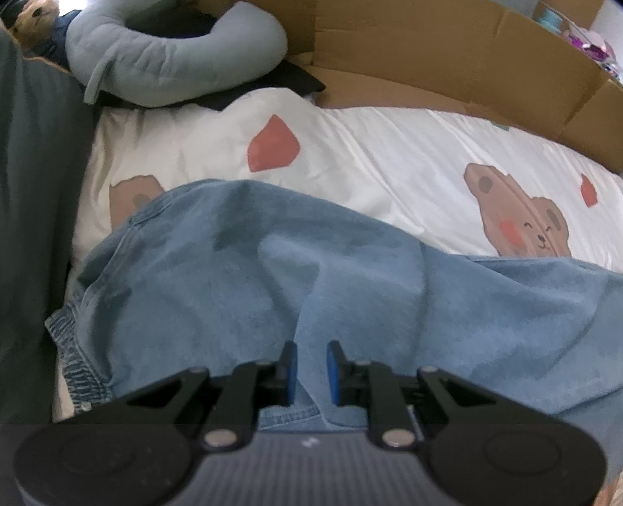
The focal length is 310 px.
Work out how far the elastic waistband at x=73, y=357 is from the camera's viewpoint. Report lengths in m.
Answer:
0.223 m.
Depth of the white bedsheet at x=394, y=161 from the viewer in m?
Answer:
0.376 m.
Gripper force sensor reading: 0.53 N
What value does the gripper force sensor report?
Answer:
The gripper force sensor reports 0.53 N.
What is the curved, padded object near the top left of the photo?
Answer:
A neck pillow
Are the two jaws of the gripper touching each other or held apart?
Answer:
Held apart
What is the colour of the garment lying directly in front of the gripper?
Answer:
Light blue
How much is the distance from the grey curved pillow at x=169, y=58 to the elastic waistband at x=73, y=357 in m?
Answer:
0.332 m.
Estimate the distance from the camera to the grey curved pillow at x=169, y=58. Report lengths in m.
Answer:
0.258 m.
